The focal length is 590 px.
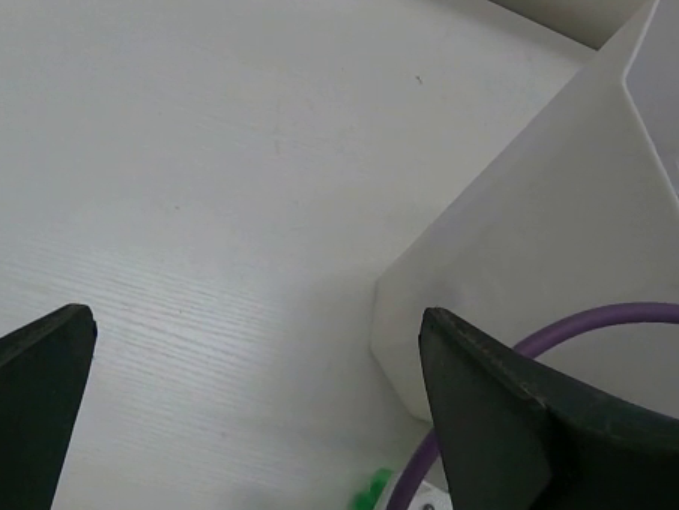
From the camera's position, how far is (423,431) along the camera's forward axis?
1.546ft

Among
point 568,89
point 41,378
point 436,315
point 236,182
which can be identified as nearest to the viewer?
point 41,378

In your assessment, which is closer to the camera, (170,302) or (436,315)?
(436,315)

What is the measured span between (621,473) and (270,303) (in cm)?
40.1

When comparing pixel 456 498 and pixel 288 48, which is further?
pixel 288 48

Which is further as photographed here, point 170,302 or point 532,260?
point 170,302

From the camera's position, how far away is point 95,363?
0.385m

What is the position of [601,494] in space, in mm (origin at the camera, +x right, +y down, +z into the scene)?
(29, 27, 69)

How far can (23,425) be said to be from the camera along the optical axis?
0.106 m

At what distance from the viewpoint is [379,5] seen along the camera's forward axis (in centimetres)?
64.2

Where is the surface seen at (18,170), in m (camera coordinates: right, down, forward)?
(-0.237, -0.063, 0.411)

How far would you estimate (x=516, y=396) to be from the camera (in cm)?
9.1

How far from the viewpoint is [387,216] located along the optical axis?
53.7 cm

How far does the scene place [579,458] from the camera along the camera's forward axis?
7.4 centimetres

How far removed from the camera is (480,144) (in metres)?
0.622

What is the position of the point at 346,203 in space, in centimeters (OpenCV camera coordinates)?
(0.6, -4.6, 52.4)

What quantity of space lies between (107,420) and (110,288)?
0.303ft

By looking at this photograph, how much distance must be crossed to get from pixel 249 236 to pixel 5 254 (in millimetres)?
181

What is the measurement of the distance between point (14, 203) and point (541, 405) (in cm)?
41.4

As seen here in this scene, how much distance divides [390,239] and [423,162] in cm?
9.8

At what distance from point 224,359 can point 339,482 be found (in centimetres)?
12.2

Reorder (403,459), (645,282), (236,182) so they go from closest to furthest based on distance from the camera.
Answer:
1. (645,282)
2. (403,459)
3. (236,182)

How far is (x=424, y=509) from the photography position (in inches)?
10.72
